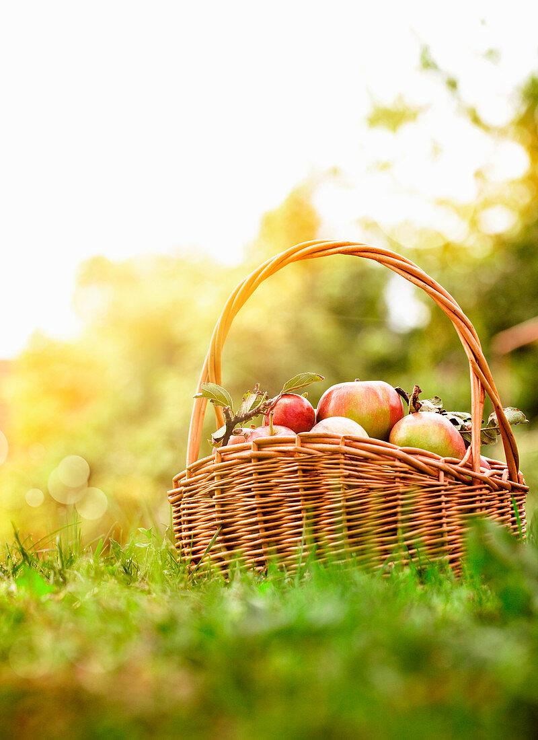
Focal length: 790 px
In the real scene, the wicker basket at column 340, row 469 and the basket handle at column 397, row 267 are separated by 21.2 cm, point to point.
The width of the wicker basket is 29.7 cm.
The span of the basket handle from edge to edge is 27.1 cm.
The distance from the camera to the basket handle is 75.2 cm.
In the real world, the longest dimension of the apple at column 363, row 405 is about 8.2 cm.
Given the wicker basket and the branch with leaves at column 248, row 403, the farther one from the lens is the branch with leaves.
